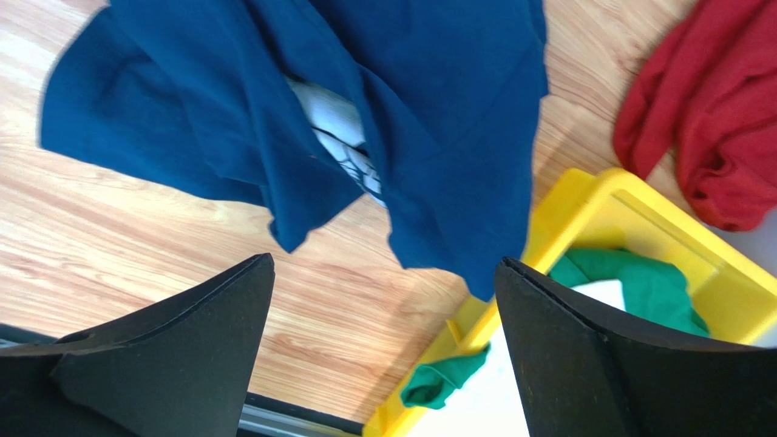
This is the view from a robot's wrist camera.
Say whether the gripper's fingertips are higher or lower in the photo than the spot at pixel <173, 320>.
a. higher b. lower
a. higher

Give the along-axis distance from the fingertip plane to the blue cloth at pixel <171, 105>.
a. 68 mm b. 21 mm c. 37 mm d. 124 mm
d. 124 mm

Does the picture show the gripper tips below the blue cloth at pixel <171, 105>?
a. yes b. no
a. yes

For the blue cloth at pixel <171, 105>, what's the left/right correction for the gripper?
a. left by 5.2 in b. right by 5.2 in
a. left by 5.2 in

